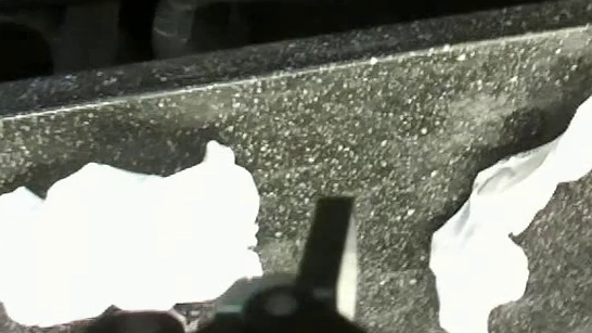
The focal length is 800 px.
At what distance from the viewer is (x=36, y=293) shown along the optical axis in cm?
55.1

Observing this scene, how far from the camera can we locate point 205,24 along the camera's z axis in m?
0.676

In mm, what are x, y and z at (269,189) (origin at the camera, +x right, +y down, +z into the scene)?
(-16, 14, 525)

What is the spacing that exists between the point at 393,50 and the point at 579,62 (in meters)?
0.122

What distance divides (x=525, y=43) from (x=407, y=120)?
0.088m

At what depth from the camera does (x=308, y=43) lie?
1.595 feet

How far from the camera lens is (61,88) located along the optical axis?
1.576 feet

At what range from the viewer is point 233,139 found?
494 mm

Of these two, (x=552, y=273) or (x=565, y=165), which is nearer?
(x=565, y=165)

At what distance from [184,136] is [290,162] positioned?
68mm

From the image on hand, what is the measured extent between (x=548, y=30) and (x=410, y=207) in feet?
0.517

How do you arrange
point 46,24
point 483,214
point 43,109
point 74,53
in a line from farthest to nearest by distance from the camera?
point 46,24, point 74,53, point 483,214, point 43,109

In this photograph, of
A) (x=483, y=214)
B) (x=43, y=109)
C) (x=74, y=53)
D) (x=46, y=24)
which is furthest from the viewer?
(x=46, y=24)

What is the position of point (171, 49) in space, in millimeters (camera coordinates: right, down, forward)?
(-100, -97, 675)

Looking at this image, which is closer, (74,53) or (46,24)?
(74,53)

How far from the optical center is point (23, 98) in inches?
18.79

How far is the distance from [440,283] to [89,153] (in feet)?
0.820

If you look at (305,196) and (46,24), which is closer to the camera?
(305,196)

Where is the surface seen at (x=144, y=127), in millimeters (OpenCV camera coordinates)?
(-86, -23, 481)

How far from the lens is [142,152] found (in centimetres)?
49.3

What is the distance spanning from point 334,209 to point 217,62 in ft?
1.127

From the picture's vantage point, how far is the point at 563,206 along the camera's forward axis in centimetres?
57.0

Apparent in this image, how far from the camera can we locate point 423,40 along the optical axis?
1.558 ft
